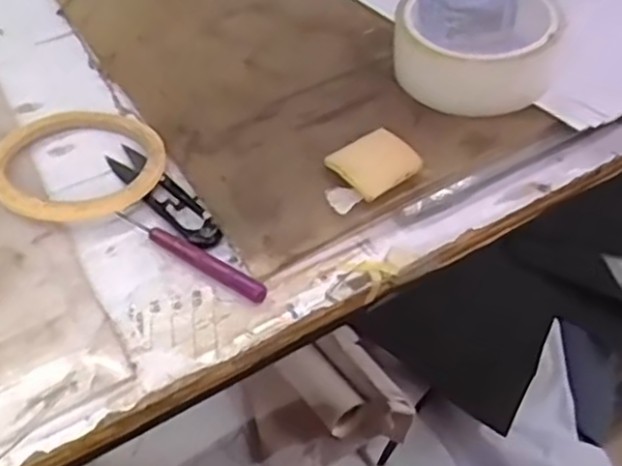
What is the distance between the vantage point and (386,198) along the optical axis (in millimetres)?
362

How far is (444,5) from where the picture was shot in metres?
0.395

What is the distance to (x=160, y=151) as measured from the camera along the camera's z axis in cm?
40.1

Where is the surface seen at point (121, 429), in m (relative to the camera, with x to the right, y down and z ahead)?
(-0.081, 0.084, 0.302)

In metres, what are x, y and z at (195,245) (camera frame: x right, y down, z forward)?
(-0.058, 0.006, 0.356)

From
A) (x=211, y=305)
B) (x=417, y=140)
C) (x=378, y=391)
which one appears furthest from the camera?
(x=378, y=391)

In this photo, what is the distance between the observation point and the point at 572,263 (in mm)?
941

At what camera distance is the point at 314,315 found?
0.333 m

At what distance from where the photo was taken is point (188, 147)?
1.337 ft

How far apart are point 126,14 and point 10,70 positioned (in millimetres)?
87

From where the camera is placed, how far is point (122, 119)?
0.428 m

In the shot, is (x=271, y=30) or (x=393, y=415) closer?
(x=271, y=30)

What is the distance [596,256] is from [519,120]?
0.650 metres

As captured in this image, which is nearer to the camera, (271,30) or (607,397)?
(271,30)

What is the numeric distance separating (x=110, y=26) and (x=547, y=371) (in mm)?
653

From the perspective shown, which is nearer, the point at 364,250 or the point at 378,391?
the point at 364,250

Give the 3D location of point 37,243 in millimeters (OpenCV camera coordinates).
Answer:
(-141, 5, 362)

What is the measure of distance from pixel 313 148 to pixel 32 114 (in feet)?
0.603

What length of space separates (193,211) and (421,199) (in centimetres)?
12.1

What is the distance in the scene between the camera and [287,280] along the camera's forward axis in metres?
0.345

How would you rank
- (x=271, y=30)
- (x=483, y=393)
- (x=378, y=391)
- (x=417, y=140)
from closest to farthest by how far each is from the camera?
(x=417, y=140) → (x=271, y=30) → (x=378, y=391) → (x=483, y=393)

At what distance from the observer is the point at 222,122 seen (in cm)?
41.4

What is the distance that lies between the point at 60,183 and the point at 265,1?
18.5 cm
